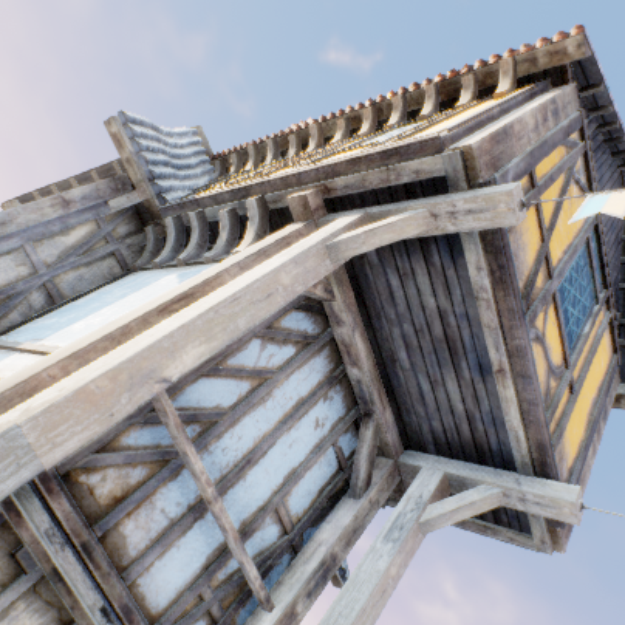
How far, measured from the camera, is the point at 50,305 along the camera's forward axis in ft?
19.0

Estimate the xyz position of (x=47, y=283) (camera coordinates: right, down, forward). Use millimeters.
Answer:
(-2985, -349, 5750)

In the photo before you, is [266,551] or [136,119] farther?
[136,119]

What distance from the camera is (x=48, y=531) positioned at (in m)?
2.43

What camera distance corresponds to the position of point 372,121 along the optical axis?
692cm

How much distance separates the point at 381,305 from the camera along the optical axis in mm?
4748

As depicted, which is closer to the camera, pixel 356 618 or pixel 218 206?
pixel 356 618

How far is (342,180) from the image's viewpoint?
427 cm

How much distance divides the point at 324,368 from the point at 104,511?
236cm

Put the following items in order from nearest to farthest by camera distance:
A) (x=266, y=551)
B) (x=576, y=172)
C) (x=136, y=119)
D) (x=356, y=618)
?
(x=356, y=618) < (x=266, y=551) < (x=576, y=172) < (x=136, y=119)

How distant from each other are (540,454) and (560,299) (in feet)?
5.06

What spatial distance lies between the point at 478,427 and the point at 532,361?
0.94 m

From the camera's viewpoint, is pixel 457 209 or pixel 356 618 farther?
pixel 356 618

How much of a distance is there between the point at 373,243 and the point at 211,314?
1.40 meters

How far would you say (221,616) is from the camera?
13.8ft

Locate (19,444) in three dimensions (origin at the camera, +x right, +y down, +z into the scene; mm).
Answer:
(-1261, 562, 2243)

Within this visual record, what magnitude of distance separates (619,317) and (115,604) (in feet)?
23.6

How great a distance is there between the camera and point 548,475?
450 centimetres

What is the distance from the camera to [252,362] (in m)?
4.45

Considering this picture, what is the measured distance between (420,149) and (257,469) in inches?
120

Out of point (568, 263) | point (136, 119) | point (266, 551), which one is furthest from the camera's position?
point (136, 119)

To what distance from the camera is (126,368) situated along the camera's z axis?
101 inches

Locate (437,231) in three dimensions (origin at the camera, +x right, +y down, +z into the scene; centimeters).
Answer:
(96, -64, 372)
